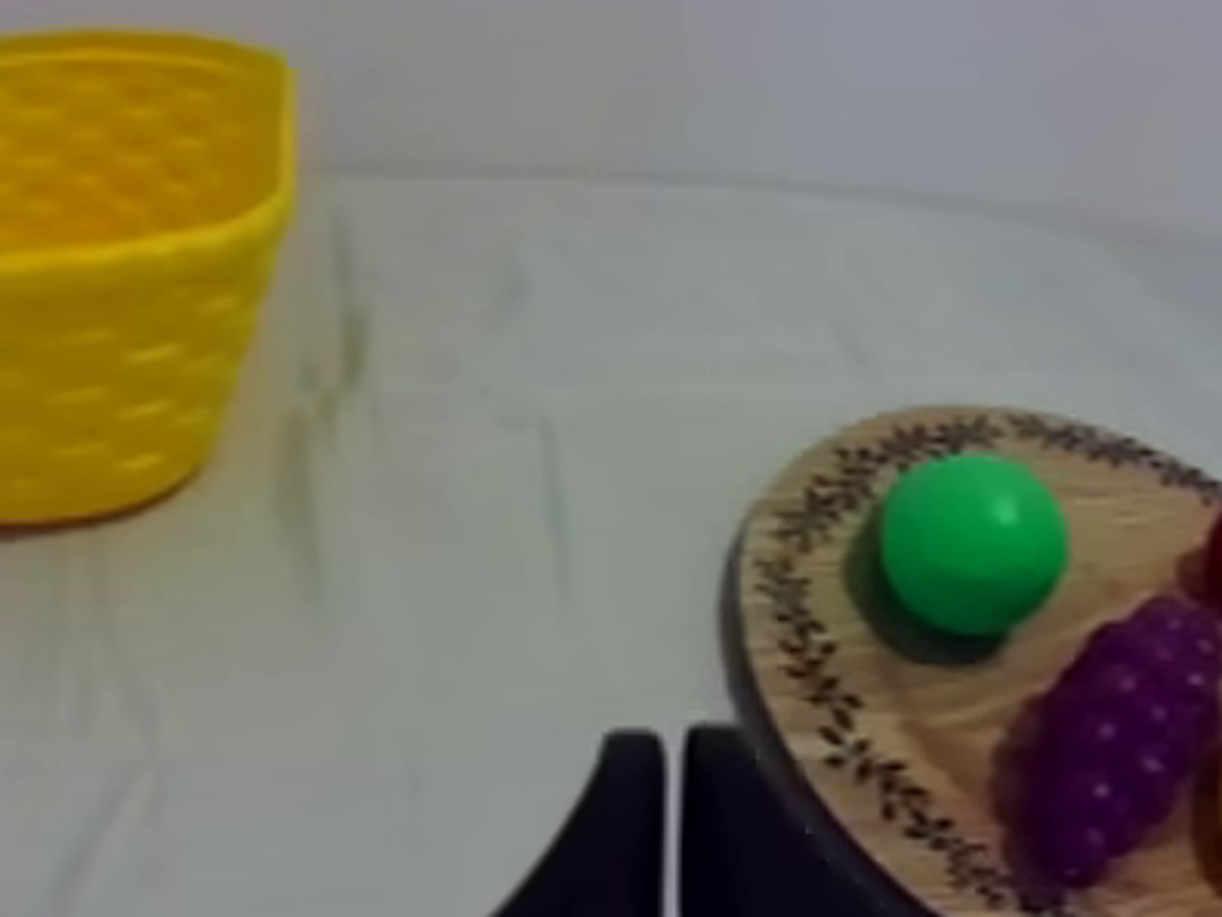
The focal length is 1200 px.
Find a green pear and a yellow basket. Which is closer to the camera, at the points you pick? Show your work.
Green pear: at (976, 541), depth ≈ 40.8 cm
Yellow basket: at (38, 273), depth ≈ 31.6 cm
Comparison: 31.6 < 40.8
Closer to the camera: yellow basket
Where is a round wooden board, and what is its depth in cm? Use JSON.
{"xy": [856, 727], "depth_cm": 39.1}
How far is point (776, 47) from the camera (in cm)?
68.1
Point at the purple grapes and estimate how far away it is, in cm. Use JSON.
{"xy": [1115, 727], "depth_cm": 34.8}
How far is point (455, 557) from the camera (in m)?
0.434
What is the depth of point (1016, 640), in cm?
45.0
